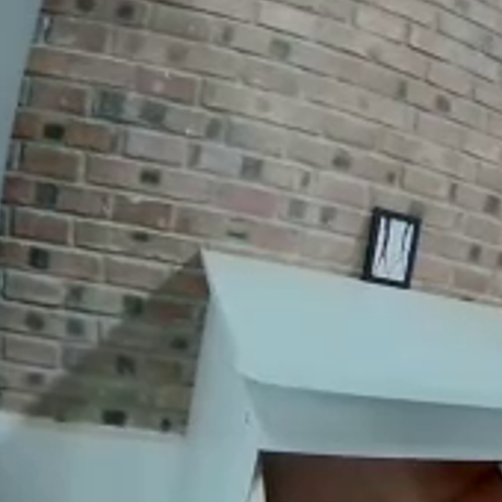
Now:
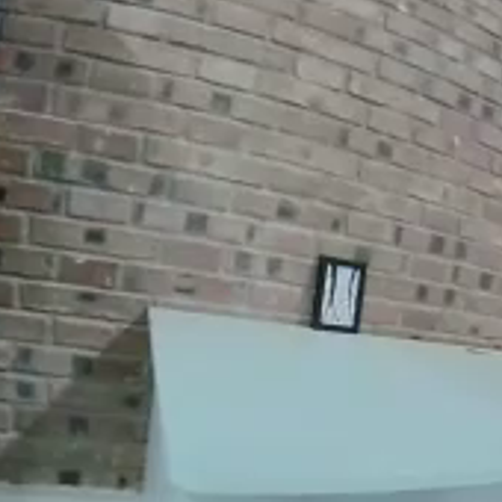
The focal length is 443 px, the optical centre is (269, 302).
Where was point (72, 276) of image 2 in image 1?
[126, 215]
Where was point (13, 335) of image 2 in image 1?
[65, 272]
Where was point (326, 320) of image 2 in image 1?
[377, 273]
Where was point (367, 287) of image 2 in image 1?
[420, 243]
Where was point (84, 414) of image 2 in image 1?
[132, 354]
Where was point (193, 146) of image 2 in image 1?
[251, 91]
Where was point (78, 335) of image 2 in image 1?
[130, 275]
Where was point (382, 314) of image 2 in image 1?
[434, 271]
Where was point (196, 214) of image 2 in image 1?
[251, 158]
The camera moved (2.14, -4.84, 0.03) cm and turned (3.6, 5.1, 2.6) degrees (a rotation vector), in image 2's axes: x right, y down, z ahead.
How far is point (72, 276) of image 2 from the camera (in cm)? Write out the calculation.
Same point in image 1: (126, 215)
Lens distortion: too large to triangulate
Estimated depth ≈ 77.1 cm
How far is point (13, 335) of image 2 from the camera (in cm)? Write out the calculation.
Same point in image 1: (65, 272)
Lens distortion: too large to triangulate
Estimated depth ≈ 75.1 cm
